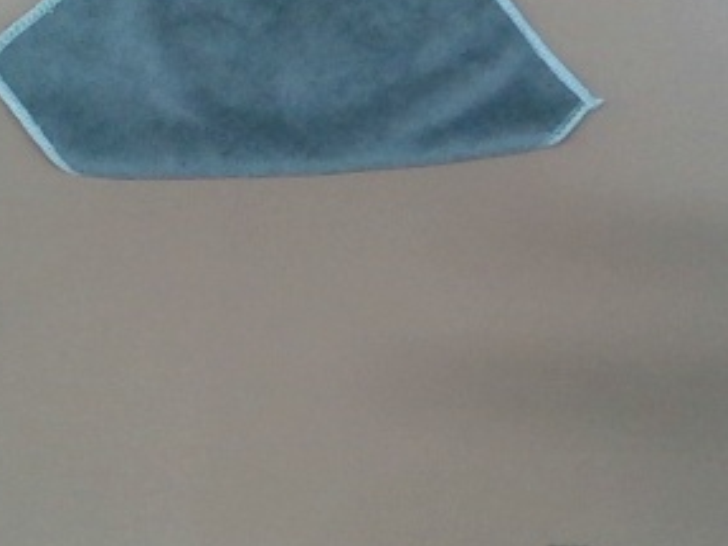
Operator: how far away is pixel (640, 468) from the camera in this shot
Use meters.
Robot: 0.585 meters.
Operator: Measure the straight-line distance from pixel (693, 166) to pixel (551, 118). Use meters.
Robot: It comes to 0.083 meters.
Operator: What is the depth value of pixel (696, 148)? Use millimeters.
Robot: Close to 534 millimeters.
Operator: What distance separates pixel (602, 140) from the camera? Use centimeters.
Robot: Its depth is about 53.2 centimeters.
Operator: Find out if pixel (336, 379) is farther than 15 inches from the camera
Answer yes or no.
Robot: yes
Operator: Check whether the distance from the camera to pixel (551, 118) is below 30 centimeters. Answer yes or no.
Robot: no
